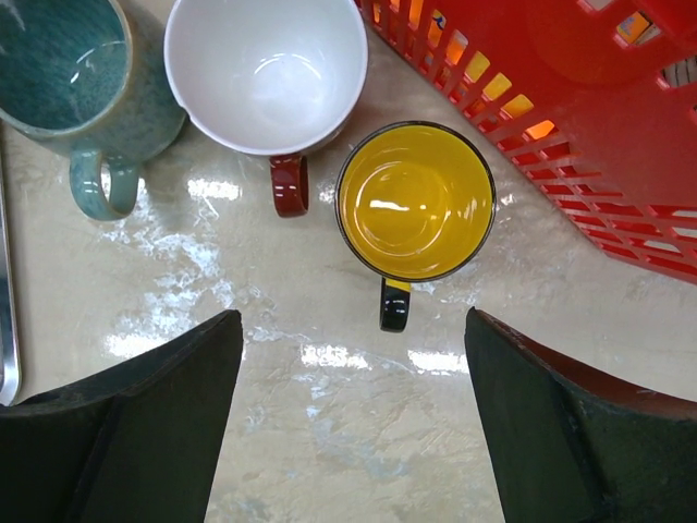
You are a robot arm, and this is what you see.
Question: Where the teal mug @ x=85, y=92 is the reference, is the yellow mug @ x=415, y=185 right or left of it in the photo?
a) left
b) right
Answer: b

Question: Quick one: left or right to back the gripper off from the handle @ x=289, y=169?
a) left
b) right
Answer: b

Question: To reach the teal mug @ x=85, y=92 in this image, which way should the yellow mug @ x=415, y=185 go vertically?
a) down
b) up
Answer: b

